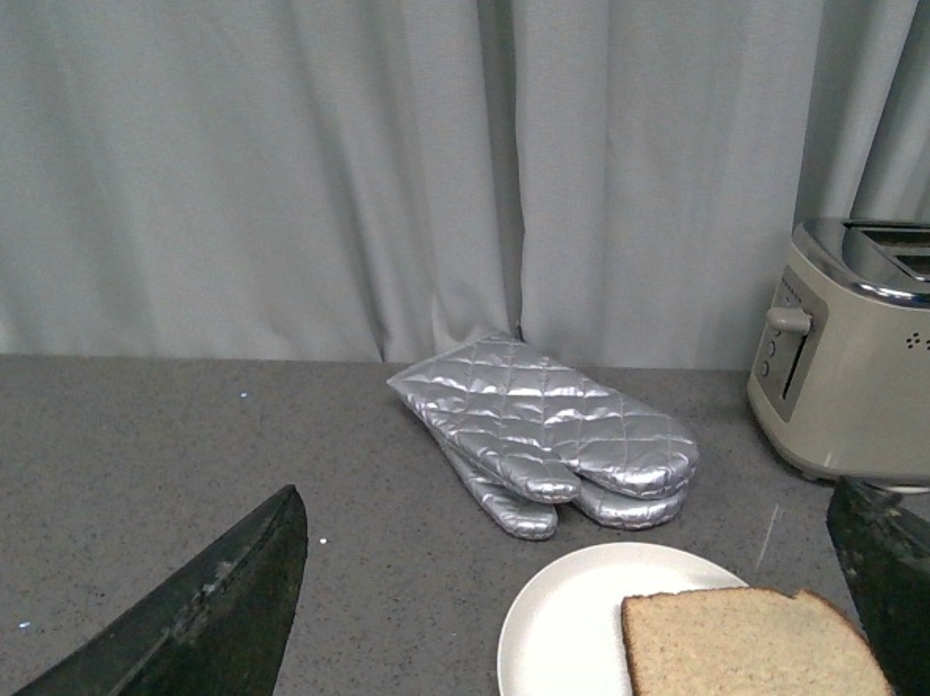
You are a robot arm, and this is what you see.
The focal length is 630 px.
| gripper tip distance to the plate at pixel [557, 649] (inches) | 13.0 |
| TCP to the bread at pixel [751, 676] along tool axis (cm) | 14.5 |
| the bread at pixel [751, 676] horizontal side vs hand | right |
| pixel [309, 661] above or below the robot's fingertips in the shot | below |
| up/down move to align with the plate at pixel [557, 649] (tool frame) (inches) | down 10.9 |
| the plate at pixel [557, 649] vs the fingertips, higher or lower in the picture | lower |
